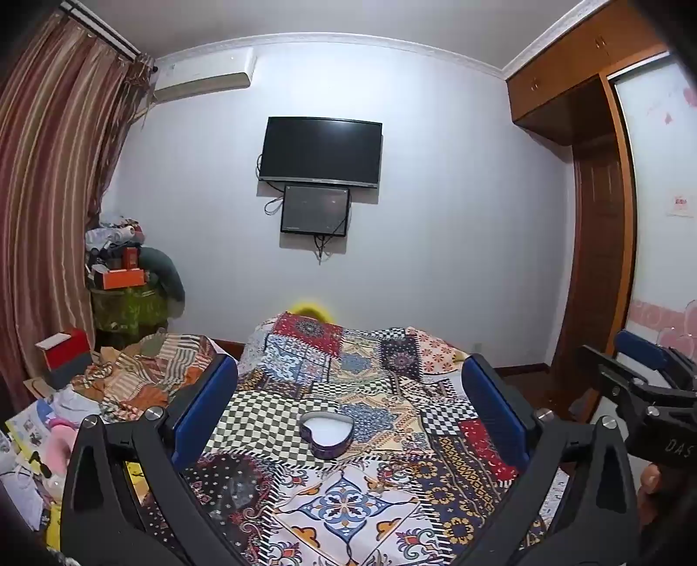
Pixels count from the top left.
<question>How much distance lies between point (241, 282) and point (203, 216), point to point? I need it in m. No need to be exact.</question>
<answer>0.52</answer>
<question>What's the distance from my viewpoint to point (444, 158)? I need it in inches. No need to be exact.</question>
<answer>63</answer>
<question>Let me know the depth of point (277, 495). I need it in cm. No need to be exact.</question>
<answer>27</answer>
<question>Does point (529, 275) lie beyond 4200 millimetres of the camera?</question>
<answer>nope</answer>
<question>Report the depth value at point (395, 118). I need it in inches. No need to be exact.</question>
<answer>60</answer>
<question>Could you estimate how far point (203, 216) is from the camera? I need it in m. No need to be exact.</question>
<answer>1.56</answer>
